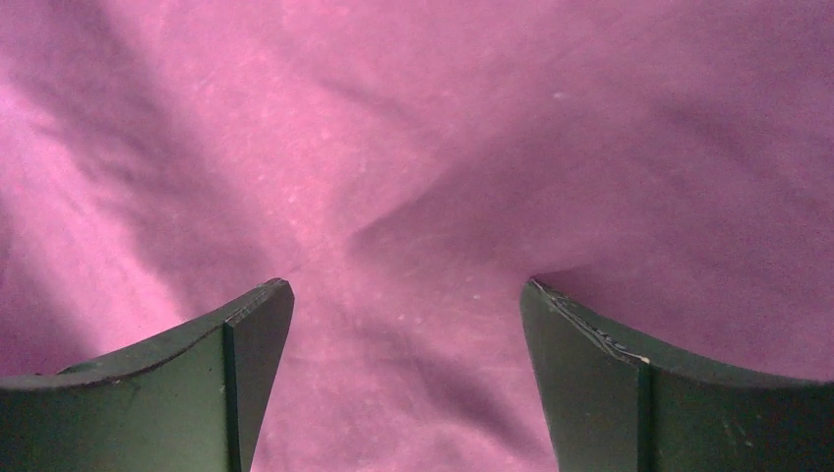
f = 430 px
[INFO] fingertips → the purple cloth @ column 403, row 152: 4.8 centimetres
